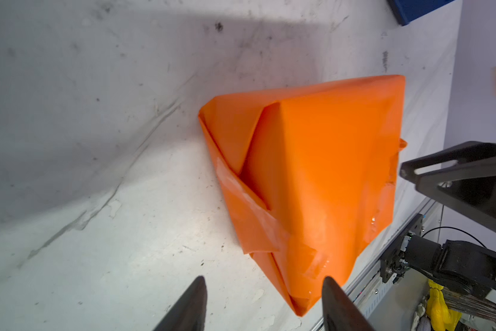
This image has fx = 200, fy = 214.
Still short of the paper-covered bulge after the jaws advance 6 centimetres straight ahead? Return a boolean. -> false
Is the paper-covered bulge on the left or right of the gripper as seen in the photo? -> Right.
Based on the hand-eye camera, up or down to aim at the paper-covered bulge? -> Up, in the image.
